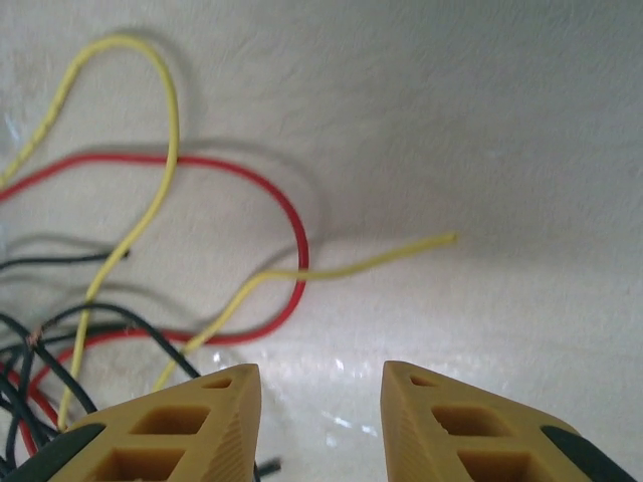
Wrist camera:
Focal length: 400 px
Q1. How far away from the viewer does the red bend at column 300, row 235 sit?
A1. 13.1cm

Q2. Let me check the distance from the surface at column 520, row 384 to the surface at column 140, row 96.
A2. 15.9cm

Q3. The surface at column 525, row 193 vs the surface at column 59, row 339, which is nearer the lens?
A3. the surface at column 525, row 193

